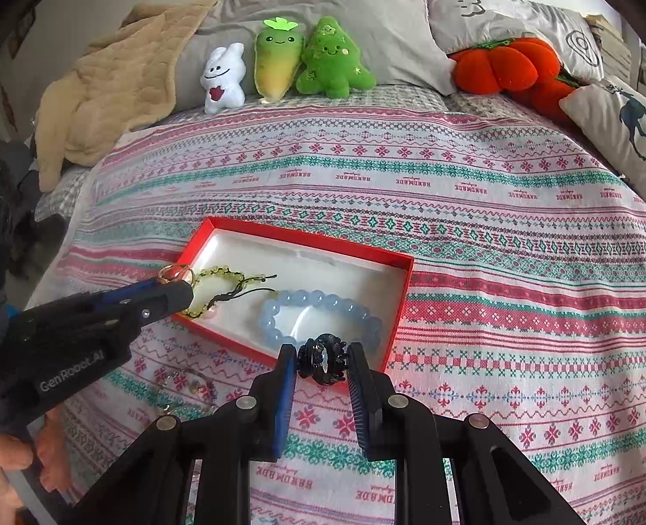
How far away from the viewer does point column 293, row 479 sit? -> It's about 13.9cm away.
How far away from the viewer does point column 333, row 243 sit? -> It's about 19.3cm away.
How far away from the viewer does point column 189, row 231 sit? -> It's about 29.1cm away.
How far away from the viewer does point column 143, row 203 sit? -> It's about 34.3cm away.
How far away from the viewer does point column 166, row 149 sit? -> It's about 41.9cm away.
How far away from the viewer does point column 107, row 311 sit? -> It's about 9.4cm away.
